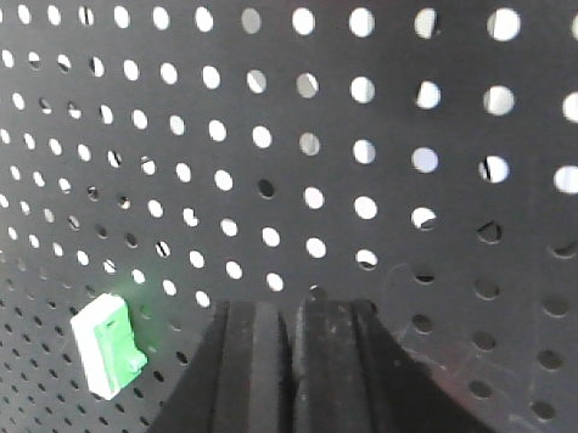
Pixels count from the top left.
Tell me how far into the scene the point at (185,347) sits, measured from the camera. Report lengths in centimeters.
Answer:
The point at (185,347) sits about 23.3 cm away.
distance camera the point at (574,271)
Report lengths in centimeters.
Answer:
Depth: 14.3 cm.
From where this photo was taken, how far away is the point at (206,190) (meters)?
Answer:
The camera is 0.196 m from the point at (206,190).
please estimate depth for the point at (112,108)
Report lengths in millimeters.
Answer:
Roughly 203 mm from the viewpoint.
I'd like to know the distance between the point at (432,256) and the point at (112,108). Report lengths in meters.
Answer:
roughly 0.117 m
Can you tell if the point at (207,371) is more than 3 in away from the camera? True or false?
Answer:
true
